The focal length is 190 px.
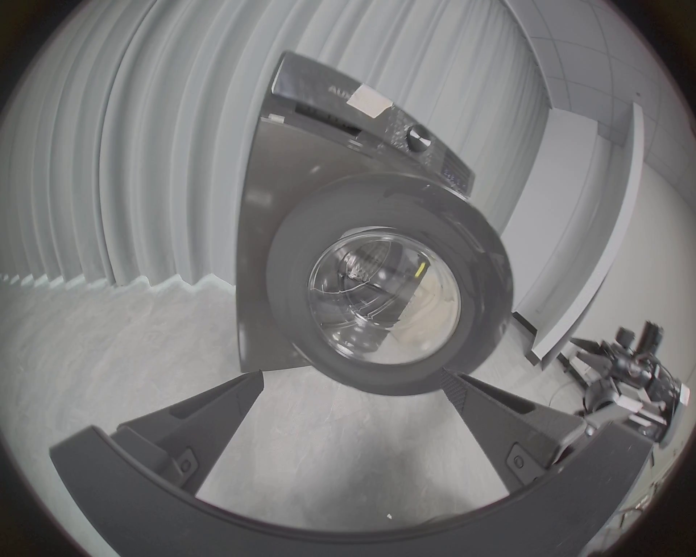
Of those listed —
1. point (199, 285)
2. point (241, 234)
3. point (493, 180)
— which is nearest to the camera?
point (241, 234)

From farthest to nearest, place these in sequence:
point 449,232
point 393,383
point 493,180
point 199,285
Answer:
point 493,180 > point 199,285 > point 393,383 > point 449,232

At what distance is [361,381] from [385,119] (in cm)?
57.4

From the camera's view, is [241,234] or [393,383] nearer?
[241,234]

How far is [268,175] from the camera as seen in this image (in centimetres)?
27.7

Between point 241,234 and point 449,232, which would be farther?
point 241,234

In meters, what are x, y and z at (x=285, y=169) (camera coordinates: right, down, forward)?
(-0.104, -0.183, 0.282)

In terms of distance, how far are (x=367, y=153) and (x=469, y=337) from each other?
1.285ft

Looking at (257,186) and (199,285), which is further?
(199,285)

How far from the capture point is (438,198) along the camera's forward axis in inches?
8.95

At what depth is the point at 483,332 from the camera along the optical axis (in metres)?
0.283

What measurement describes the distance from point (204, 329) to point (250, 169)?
68.4 centimetres

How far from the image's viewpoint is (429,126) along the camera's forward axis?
0.826 metres

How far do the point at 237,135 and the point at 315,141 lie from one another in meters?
0.546

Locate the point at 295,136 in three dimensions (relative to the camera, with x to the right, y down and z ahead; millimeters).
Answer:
(-82, -229, 254)

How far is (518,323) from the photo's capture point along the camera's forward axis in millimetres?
1942

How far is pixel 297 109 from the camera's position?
0.743 ft

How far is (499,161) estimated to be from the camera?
1.211 meters

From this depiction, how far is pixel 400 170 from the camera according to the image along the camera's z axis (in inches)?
14.25

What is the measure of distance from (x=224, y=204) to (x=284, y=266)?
0.581 m

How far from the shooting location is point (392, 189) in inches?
9.66

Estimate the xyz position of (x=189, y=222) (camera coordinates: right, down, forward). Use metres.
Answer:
(-0.659, -0.233, 0.627)

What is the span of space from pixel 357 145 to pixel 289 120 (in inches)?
4.96
